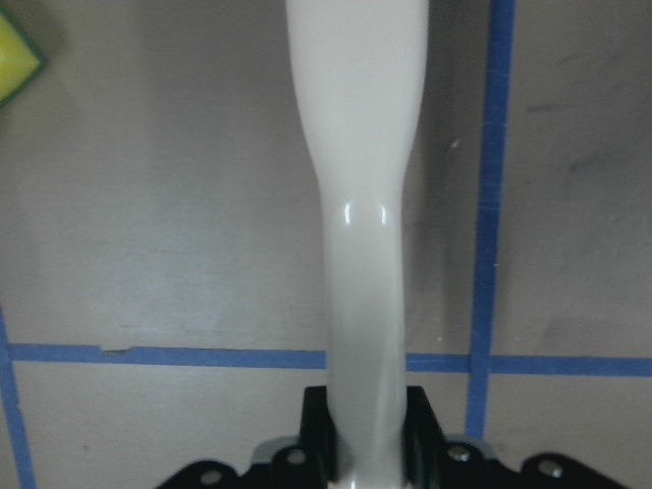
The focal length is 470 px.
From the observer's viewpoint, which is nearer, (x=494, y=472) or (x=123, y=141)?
(x=494, y=472)

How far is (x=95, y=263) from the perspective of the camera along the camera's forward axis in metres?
0.228

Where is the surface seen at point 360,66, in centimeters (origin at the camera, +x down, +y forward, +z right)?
(-4.7, 12.4, 0.9)

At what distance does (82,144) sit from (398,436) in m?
0.183

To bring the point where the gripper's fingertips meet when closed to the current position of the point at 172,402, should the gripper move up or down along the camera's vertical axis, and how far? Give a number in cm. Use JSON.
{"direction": "down", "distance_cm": 2.4}

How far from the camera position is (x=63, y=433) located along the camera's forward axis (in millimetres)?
255

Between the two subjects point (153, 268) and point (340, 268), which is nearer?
point (340, 268)

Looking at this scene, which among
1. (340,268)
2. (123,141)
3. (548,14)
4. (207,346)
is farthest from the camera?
(207,346)

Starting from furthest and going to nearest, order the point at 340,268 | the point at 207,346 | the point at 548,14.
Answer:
the point at 207,346
the point at 548,14
the point at 340,268

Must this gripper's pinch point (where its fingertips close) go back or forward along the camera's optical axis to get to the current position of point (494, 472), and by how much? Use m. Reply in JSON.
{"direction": "back", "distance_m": 0.053}

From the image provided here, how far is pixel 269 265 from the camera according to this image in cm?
22.3

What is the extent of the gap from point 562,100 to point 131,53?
0.183 m

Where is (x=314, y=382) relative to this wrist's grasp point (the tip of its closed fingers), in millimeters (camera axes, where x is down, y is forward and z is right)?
(11, 77, -19)

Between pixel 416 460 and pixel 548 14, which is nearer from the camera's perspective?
pixel 416 460

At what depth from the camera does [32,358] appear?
24.4 centimetres

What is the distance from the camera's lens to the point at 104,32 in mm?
201

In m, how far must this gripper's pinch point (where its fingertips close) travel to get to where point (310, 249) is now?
0.084

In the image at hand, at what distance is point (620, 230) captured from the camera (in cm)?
20.9

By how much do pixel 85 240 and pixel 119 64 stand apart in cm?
8.3

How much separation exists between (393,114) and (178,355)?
0.558 ft

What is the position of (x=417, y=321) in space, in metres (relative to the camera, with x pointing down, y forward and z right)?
(0.036, 0.226, 0.043)

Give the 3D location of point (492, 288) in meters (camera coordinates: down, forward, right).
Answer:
(0.020, 0.220, 0.077)

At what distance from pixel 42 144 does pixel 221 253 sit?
0.095 meters

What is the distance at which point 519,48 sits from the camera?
7.59 inches

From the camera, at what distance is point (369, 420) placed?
0.131 m

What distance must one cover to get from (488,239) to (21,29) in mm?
223

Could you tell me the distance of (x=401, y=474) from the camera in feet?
0.436
